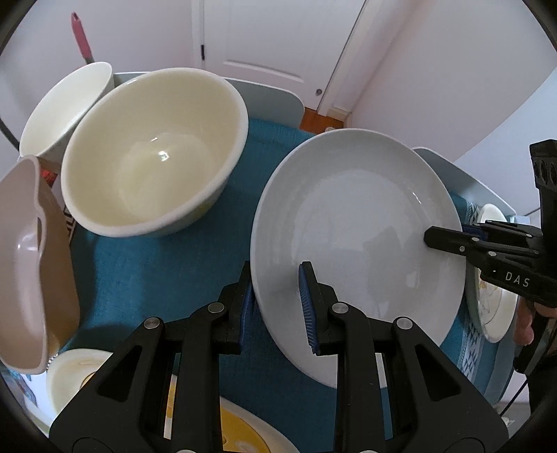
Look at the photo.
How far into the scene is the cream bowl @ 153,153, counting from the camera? 15.6cm
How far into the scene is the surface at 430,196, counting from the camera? 16.1cm
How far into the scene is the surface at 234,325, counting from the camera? 6.9cm
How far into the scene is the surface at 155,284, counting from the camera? 12.9cm
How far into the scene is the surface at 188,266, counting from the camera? 13.8cm
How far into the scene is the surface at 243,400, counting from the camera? 11.3cm
